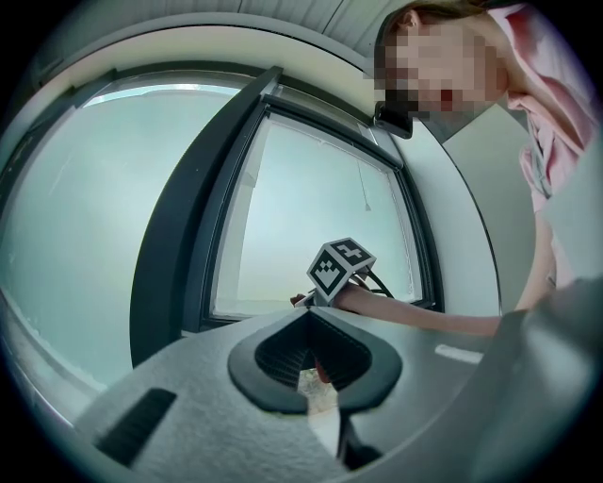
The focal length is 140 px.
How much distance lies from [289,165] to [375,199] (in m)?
0.430

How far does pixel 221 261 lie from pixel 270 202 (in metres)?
0.201

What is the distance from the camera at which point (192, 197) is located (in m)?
0.215

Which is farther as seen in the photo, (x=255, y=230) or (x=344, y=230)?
(x=344, y=230)

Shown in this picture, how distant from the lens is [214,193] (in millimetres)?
269

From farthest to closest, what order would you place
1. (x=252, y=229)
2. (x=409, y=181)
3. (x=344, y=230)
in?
(x=409, y=181) > (x=344, y=230) > (x=252, y=229)

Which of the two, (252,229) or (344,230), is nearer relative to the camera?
(252,229)

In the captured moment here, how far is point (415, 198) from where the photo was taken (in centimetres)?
62.8

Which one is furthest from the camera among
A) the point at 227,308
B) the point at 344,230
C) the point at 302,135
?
the point at 302,135

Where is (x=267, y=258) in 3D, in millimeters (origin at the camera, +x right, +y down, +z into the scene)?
(-89, 46, 333)

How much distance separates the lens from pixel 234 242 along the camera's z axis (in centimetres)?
30.9

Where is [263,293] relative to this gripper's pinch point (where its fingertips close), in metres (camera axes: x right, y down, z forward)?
(-0.100, 0.070, 0.193)

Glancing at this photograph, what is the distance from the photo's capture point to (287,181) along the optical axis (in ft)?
1.415

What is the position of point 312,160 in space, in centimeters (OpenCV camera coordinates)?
(3.1, -30.6, 51.8)

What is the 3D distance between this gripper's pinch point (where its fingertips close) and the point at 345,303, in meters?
0.096

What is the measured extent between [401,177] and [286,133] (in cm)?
64.9

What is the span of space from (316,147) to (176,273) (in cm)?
64.5

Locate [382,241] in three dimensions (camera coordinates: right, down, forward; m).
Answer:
(0.328, 0.013, 0.553)

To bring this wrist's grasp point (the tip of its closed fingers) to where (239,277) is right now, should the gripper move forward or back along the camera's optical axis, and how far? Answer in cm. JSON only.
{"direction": "forward", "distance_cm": 18.2}

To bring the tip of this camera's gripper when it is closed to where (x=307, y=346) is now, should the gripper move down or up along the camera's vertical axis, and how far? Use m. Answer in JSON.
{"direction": "down", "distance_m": 0.031}

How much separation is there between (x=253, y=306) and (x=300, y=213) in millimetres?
273

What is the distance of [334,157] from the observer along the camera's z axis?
597 millimetres

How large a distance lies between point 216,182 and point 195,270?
19.0 centimetres

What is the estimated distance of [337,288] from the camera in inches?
6.78

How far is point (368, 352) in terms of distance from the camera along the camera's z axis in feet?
0.178

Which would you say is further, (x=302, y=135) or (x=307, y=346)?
(x=302, y=135)

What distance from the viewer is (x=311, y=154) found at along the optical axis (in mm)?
530
